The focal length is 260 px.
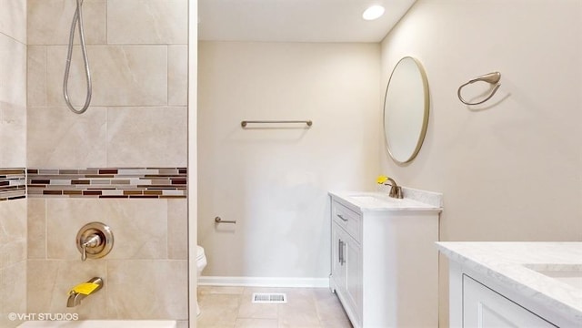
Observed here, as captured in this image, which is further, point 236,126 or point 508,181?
point 236,126

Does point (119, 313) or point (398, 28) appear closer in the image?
point (119, 313)

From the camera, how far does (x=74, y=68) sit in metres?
1.06

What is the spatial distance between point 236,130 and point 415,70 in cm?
158

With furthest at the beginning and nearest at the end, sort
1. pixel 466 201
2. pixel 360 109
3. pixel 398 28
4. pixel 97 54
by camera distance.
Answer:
pixel 360 109
pixel 398 28
pixel 466 201
pixel 97 54

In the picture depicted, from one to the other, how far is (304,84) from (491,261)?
2.12 metres

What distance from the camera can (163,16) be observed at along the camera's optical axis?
1054 mm

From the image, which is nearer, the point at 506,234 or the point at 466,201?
the point at 506,234

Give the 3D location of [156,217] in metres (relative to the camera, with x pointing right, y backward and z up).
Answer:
(-0.55, -1.07, -0.22)

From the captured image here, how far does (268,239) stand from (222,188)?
2.16 feet

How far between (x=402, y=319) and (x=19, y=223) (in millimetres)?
1960

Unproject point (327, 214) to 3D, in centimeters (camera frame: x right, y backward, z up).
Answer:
(35, -252, -48)

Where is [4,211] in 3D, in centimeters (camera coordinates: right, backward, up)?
(-107, -98, -18)

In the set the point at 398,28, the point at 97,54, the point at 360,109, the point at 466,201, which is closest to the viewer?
the point at 97,54

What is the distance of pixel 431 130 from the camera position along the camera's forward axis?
1721 mm

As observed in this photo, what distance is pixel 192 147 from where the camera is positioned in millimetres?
1097

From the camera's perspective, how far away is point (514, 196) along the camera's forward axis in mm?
1136

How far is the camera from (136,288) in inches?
42.1

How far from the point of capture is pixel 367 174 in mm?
2557

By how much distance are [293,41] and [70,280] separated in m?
2.36

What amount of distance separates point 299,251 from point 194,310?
152 centimetres

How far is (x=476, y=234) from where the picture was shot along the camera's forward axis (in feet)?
4.40

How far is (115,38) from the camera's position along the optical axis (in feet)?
3.47
